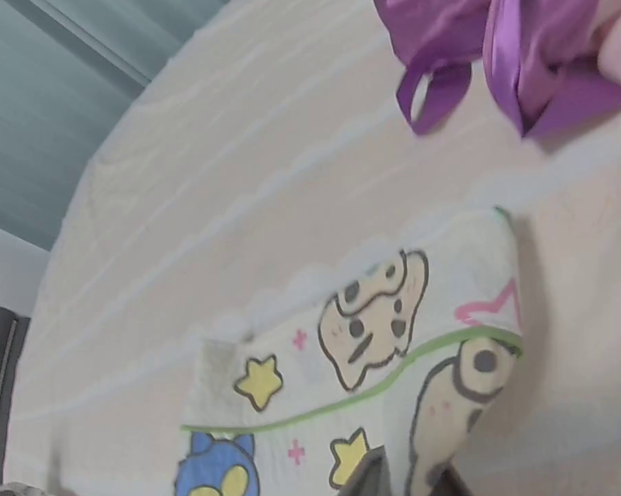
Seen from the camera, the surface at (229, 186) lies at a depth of 25 centimetres.
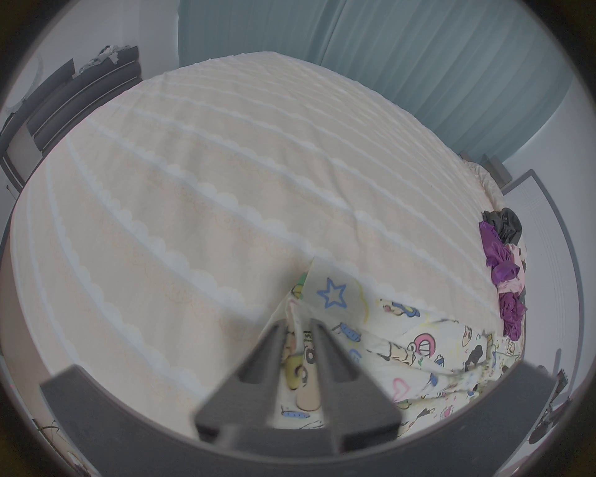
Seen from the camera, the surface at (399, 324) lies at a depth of 13 centimetres.
